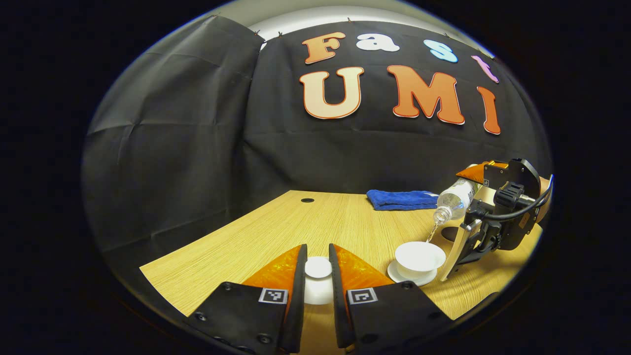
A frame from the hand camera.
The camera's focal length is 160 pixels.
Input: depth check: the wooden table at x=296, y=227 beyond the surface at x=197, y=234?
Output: No.
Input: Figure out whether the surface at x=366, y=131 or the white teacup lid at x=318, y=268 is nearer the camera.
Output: The white teacup lid at x=318, y=268.
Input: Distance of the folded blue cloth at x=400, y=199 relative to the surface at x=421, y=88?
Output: Approximately 0.581 metres.
